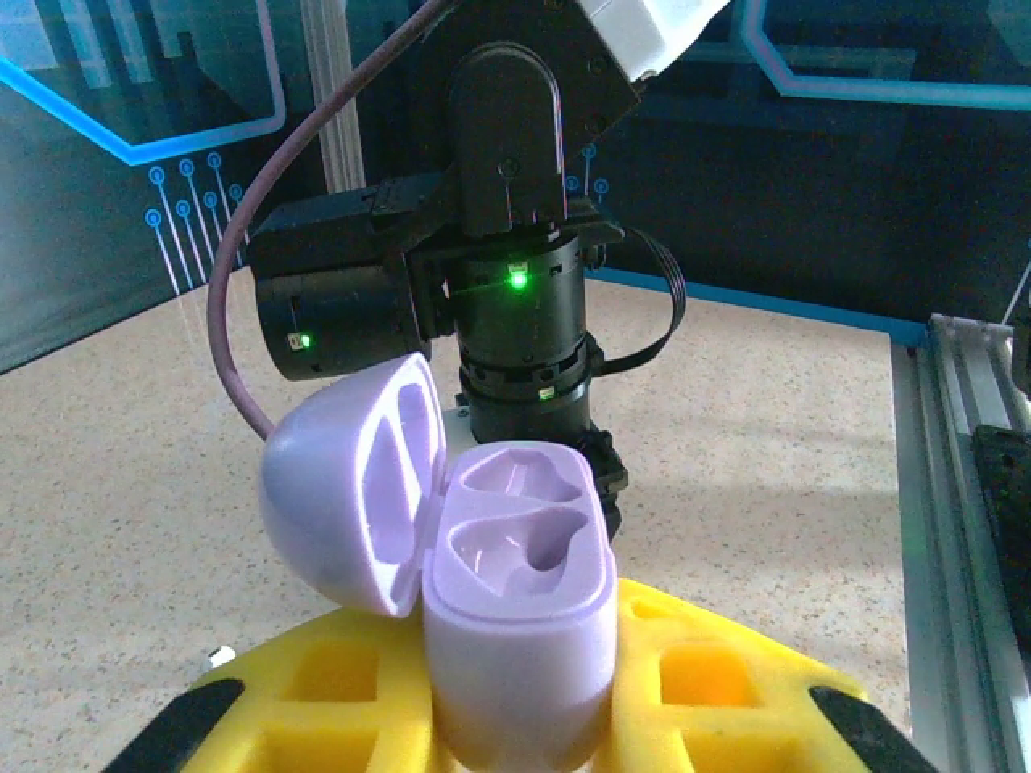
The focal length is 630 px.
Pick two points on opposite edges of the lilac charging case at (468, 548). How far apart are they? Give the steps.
Actual span ≈ 4.5 cm
Endpoints: (328, 388), (606, 706)
Apparent span = sqrt((606 - 328)^2 + (706 - 388)^2) = 422 px
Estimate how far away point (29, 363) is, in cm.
56.6
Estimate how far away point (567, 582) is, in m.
0.061
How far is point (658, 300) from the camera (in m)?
0.673
